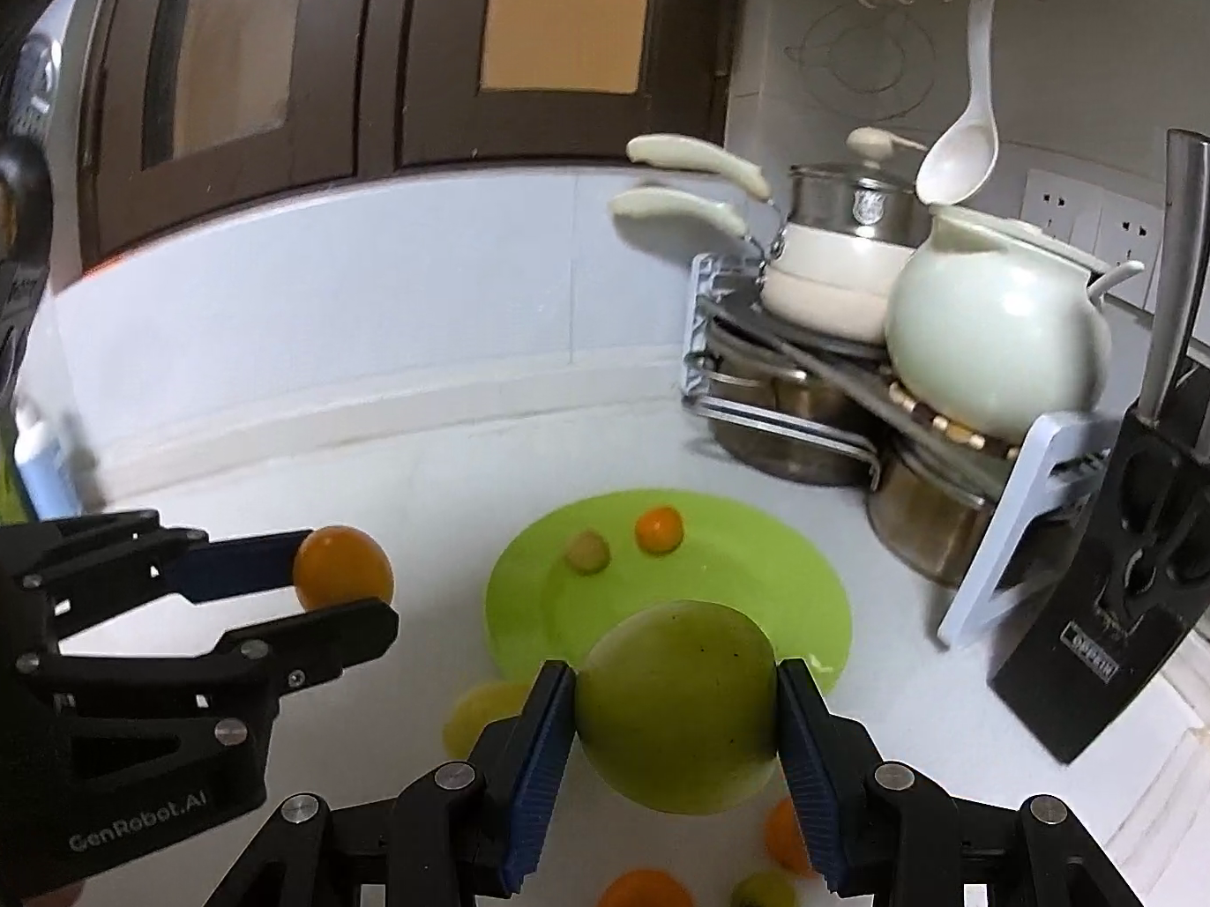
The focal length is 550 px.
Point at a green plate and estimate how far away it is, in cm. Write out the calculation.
Position in the image: (742, 558)
Edge pixels: (488, 581), (846, 595)
Span in the image = √((846 − 488)² + (595 − 581)²) = 358 px
Real span ≈ 22.7 cm
Distance = focal length × real span ÷ span in the image = 550 × 22.7 ÷ 358 = 34.9 cm
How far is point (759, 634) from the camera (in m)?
0.120
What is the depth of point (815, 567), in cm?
35.9
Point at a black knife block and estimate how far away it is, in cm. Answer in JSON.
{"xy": [1079, 665], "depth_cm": 24.1}
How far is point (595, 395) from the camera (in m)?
0.568
